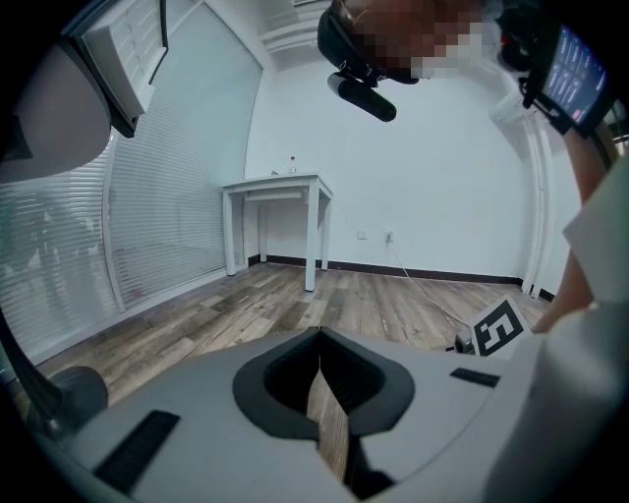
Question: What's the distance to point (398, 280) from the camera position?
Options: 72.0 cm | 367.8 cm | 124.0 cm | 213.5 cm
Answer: 124.0 cm

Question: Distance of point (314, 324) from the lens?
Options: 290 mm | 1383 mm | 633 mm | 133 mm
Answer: 633 mm

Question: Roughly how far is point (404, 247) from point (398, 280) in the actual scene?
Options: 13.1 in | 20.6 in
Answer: 13.1 in

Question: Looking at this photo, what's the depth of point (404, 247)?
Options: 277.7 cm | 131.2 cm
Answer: 131.2 cm

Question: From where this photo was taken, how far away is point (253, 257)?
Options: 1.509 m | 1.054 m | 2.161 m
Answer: 1.509 m

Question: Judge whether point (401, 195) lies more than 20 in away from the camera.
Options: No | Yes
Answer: Yes

